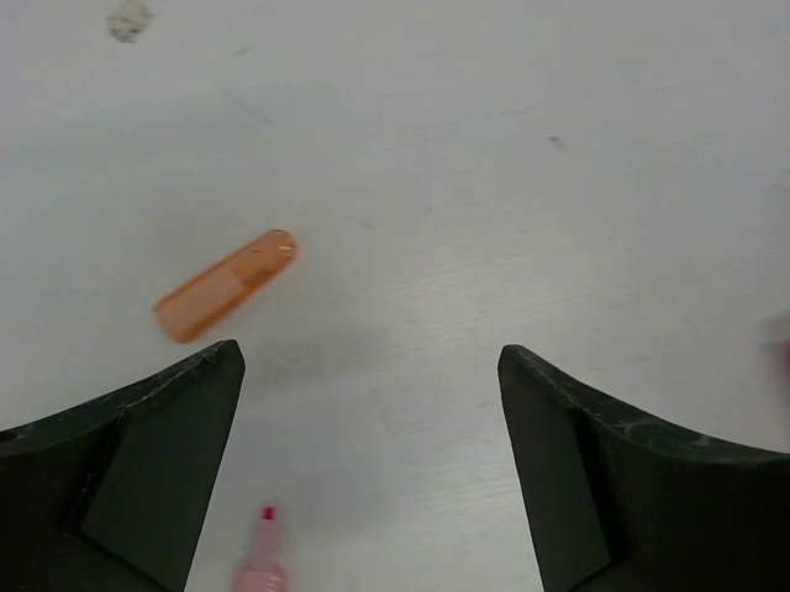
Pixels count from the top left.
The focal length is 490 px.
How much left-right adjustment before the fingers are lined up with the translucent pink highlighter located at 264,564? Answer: Left by 5.9 centimetres.
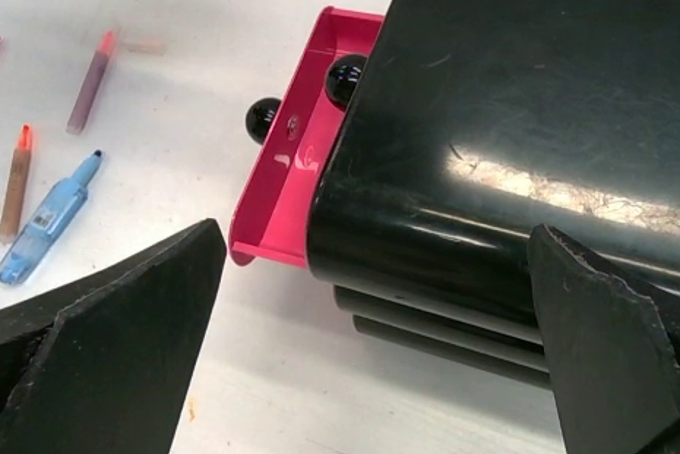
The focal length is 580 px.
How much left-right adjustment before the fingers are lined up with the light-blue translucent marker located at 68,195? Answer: Left by 25.1 centimetres.
